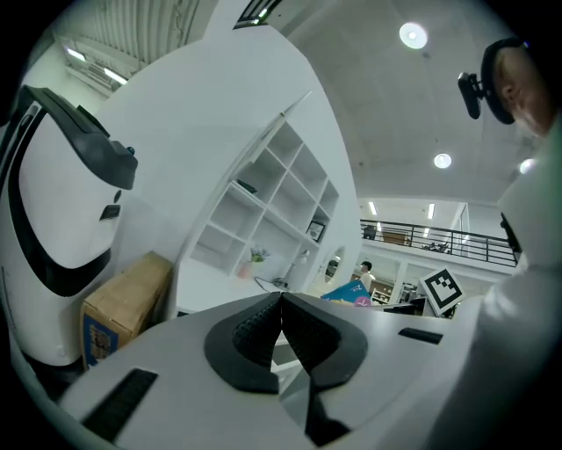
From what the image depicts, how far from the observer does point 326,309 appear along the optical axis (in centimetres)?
7.5

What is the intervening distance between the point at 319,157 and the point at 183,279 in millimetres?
1653

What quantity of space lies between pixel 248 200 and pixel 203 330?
799mm

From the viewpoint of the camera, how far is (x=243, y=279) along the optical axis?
0.86 metres

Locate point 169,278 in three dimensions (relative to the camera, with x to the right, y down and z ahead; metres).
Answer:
(-0.590, 0.276, 0.555)

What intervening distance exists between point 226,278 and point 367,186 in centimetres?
632.8

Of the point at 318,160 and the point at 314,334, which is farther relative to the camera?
the point at 318,160

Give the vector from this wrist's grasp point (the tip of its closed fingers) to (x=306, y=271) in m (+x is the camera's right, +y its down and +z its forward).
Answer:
(0.235, 0.360, 1.062)

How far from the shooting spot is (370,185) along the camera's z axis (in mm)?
4952

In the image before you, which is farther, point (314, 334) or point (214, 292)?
point (214, 292)

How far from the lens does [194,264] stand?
24.47 inches

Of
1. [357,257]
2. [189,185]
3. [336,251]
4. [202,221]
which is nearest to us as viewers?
[202,221]

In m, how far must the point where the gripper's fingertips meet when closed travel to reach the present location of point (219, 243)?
0.90

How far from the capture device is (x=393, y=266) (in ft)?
12.59

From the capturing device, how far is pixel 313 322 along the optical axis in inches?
2.70

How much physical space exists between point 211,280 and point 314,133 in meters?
1.73

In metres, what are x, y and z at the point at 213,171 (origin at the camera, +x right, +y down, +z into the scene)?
(-0.456, -0.373, 0.817)

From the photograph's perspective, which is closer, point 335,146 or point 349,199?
point 335,146

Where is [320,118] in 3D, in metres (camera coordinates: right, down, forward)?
(0.507, -1.386, 1.388)

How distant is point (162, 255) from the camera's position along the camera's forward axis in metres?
0.67

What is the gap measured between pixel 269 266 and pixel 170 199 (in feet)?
3.07

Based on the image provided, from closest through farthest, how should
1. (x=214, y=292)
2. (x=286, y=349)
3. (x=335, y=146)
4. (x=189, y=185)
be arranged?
(x=214, y=292) → (x=189, y=185) → (x=286, y=349) → (x=335, y=146)

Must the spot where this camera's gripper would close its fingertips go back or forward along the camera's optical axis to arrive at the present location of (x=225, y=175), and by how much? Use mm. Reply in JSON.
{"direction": "forward", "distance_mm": 713}

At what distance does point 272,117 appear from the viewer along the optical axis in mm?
1005

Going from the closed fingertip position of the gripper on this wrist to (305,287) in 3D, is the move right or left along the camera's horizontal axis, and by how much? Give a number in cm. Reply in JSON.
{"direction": "right", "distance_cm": 29.8}

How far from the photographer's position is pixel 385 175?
4.28m

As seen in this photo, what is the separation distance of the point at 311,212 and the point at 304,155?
506 mm
